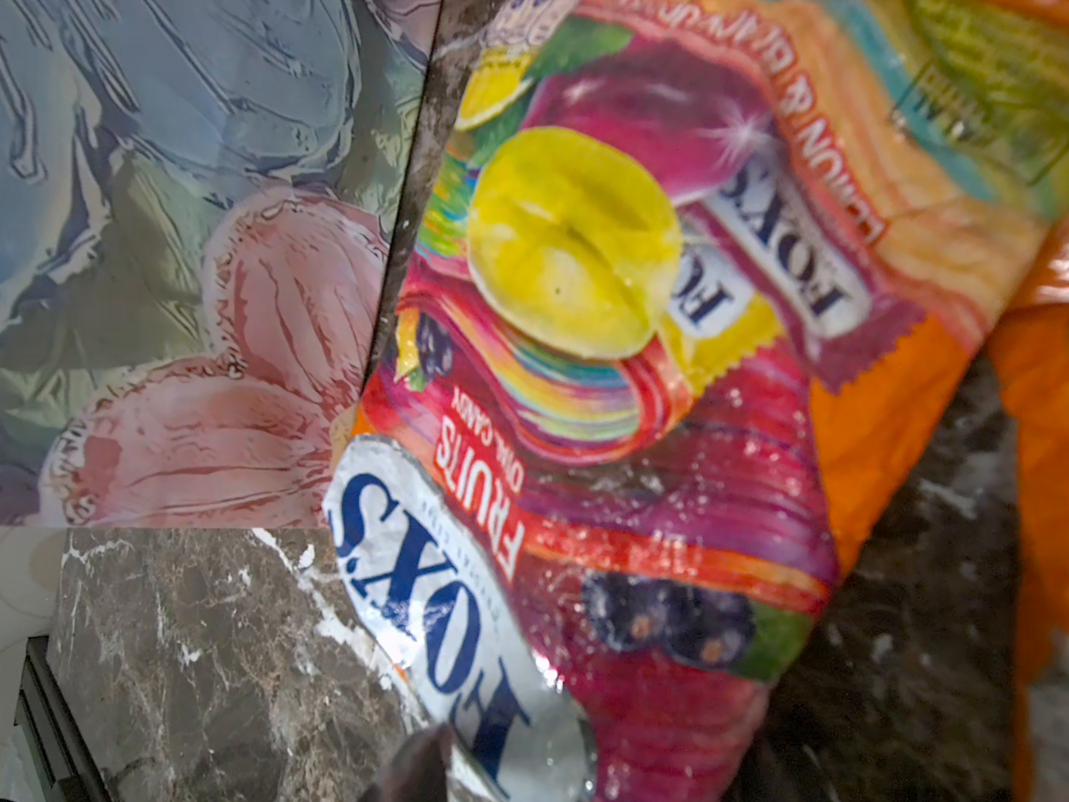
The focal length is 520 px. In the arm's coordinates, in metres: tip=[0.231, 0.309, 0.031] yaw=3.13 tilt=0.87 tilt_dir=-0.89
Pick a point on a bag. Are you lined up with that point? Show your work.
Bag: at (745, 203)
Going straight down, the gripper lands at: (586, 752)
Error right in the image: about 0.040 m
Error up in the image: about 0.077 m
Image right, in the arm's axes = (cos(yaw), sin(yaw)) = (cos(3.13), sin(3.13)) = (-1.000, 0.012)
Image up, in the arm's axes = (-sin(yaw), cos(yaw)) = (-0.012, -1.000)
Move = error right * image right + error up * image up = 0.040 * (-1.000, 0.012) + 0.077 * (-0.012, -1.000) = (-0.041, -0.077) m
New position = tip + move = (0.231, 0.309) + (-0.041, -0.077) = (0.190, 0.232) m
Length of the move = sqrt((-0.041)^2 + (-0.077)^2) = 0.087 m
Lined up (within 0.02 m)? 0.087 >= 0.02, so no
